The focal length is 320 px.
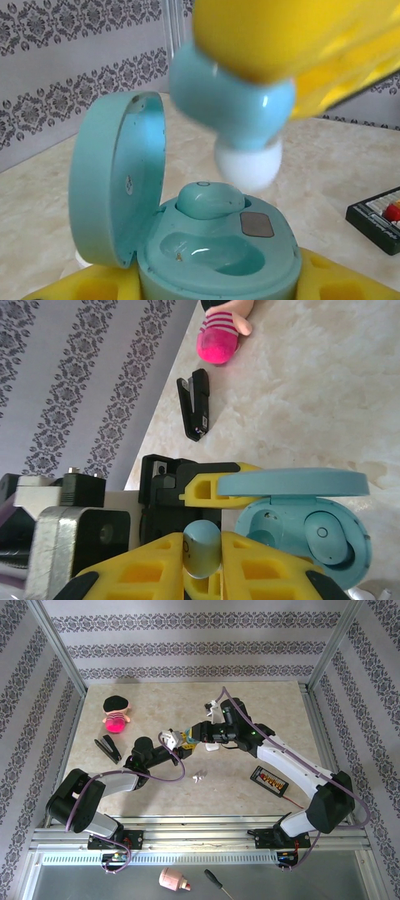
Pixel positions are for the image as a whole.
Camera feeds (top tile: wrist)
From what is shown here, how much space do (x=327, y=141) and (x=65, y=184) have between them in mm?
428

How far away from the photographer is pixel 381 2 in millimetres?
37

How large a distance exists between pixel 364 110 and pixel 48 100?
2.024 ft

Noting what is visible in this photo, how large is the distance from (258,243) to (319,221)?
0.327 meters

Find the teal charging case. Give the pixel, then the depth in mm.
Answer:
[221, 275], 64 mm

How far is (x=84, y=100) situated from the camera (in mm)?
633

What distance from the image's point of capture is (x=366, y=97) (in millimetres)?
636

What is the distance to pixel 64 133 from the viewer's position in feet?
1.992

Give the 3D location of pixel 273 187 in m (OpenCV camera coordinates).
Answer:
(0.102, 0.052, 0.435)

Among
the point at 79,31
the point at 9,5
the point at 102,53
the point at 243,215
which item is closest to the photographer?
the point at 243,215

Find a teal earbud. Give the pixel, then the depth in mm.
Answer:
[234,102], 48 mm

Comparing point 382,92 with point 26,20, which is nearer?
point 26,20

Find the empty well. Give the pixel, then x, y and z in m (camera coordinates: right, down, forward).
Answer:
[209, 251], at (0.002, 0.026, 0.080)

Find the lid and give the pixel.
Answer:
[113,177]

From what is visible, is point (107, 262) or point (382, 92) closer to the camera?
point (107, 262)

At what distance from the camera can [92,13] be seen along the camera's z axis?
1.996 ft

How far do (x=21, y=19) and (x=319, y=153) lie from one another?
51.5 cm

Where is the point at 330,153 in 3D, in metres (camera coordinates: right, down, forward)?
(0.211, 0.006, 0.500)

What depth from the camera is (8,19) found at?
0.489 m

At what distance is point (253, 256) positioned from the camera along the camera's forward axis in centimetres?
7.5

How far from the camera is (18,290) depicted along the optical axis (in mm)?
320
